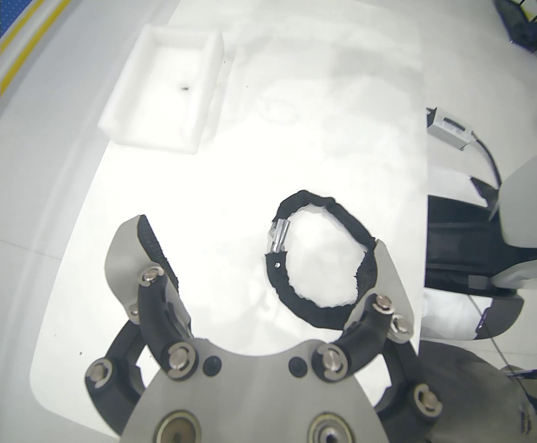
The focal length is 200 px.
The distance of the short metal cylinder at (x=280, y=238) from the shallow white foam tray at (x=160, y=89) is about 36.3 centimetres.
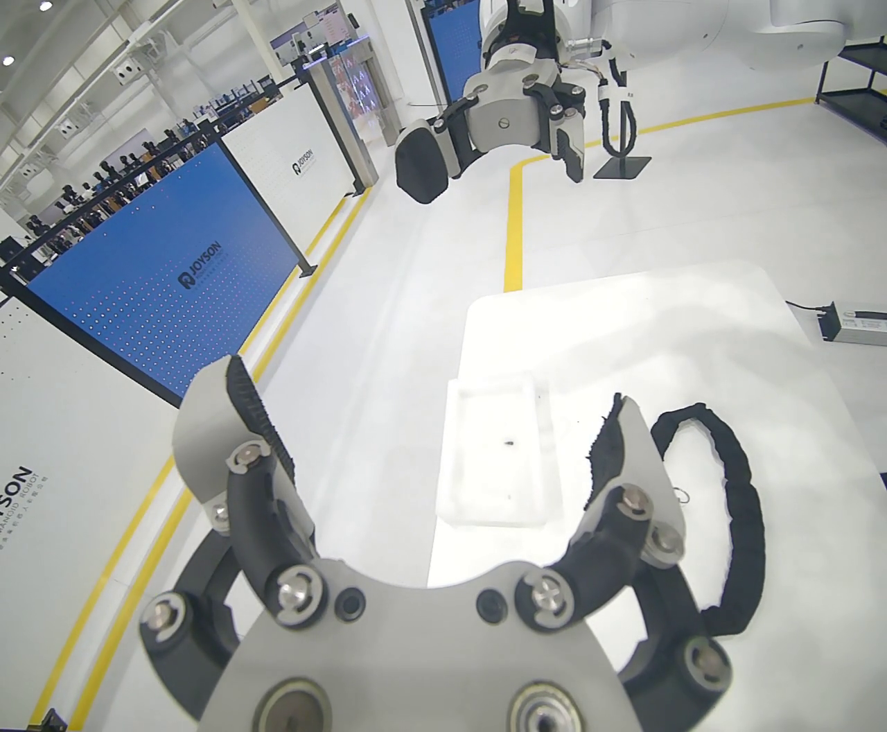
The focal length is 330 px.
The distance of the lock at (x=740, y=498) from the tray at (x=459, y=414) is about 41.7 centimetres.
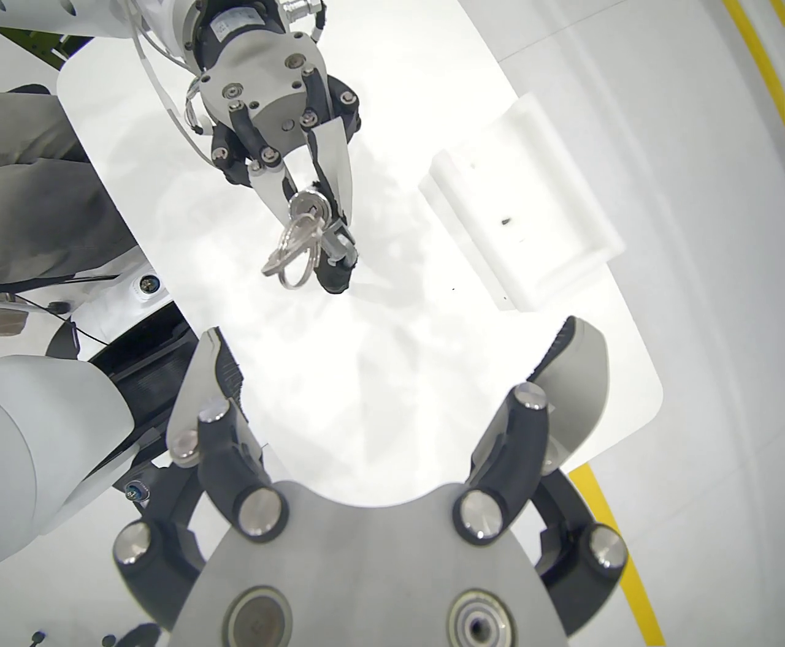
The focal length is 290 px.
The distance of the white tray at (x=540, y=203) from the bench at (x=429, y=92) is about 22.9 centimetres.
